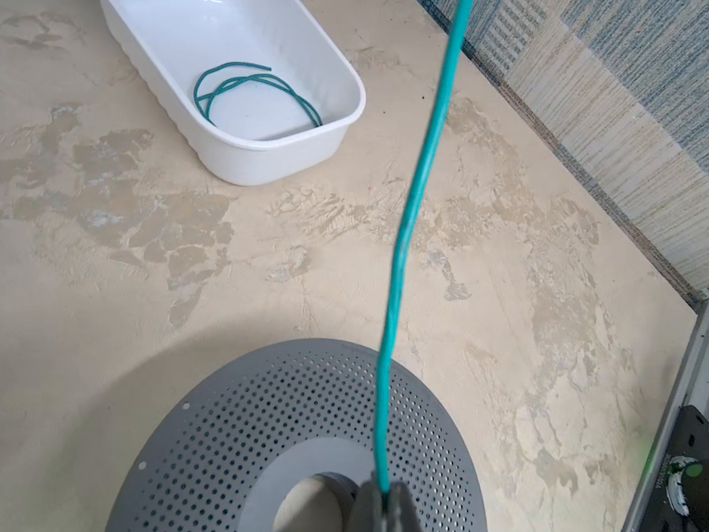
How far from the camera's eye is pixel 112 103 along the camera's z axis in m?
0.360

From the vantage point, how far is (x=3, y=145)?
1.033 ft

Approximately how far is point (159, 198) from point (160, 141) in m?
0.057

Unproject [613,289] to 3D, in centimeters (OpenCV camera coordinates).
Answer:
(33.4, 2.9, 46.8)

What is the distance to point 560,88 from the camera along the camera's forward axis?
0.573 metres

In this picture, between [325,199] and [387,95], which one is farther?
[387,95]

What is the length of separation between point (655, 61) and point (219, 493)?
0.638 metres

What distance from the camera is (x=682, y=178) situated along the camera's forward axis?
49.9 centimetres

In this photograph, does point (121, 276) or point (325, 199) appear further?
point (325, 199)

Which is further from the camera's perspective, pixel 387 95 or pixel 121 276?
pixel 387 95

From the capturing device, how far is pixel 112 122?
1.155 feet

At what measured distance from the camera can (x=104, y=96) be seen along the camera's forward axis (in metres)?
0.361

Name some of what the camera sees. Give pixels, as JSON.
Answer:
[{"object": "green cable", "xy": [416, 190]}]

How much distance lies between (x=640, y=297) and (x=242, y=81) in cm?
54.0

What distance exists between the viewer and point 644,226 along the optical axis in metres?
0.557

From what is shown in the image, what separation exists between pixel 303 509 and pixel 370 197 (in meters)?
0.269

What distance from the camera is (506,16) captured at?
0.592m

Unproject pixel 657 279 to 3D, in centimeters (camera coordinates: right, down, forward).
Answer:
(42.9, 1.8, 50.8)
